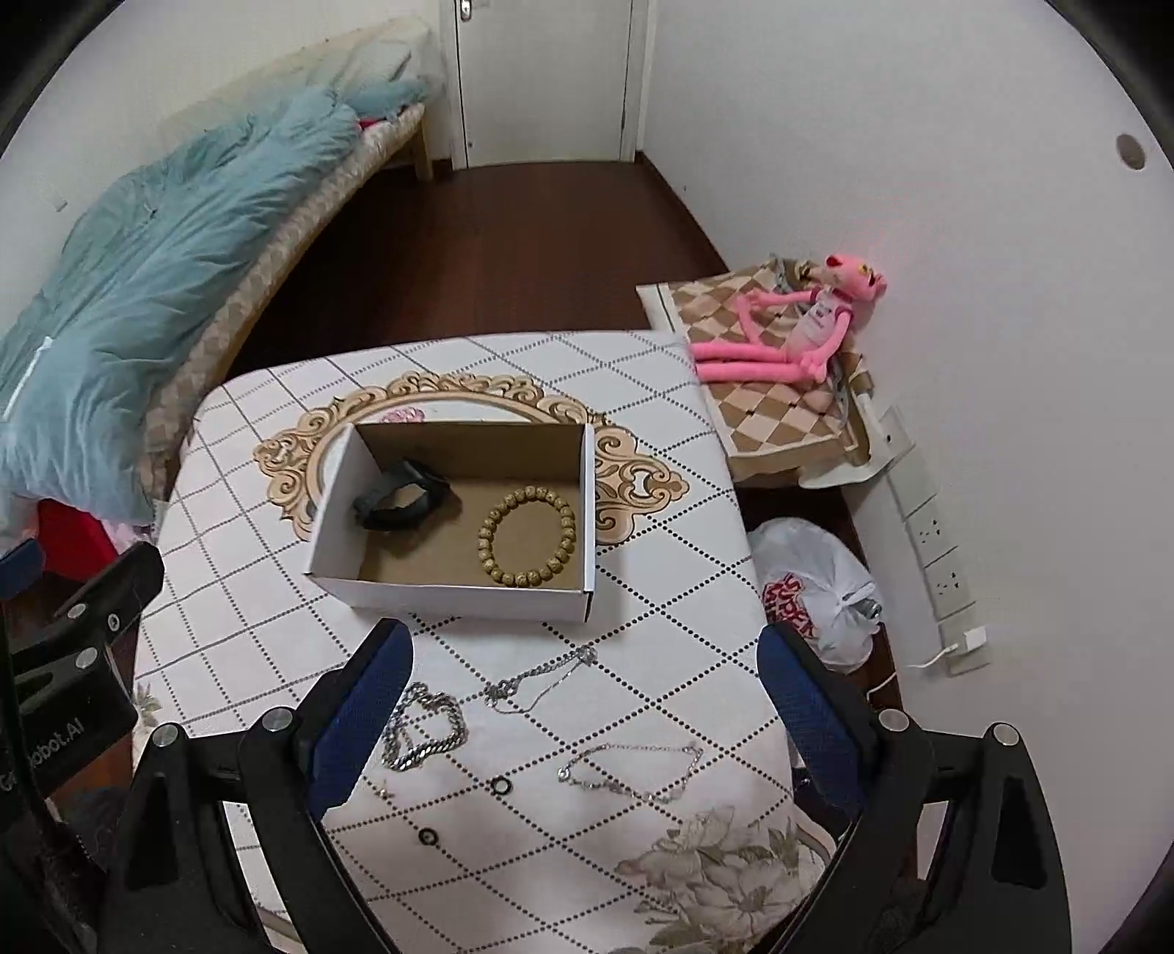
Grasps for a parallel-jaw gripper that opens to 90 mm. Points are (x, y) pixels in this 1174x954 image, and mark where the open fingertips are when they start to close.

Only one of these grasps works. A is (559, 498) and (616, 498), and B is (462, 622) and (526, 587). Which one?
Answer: A

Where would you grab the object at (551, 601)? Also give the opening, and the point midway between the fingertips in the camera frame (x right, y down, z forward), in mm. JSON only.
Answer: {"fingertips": [[476, 568], [489, 641]], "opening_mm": 48, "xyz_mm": [-61, 64, 268]}

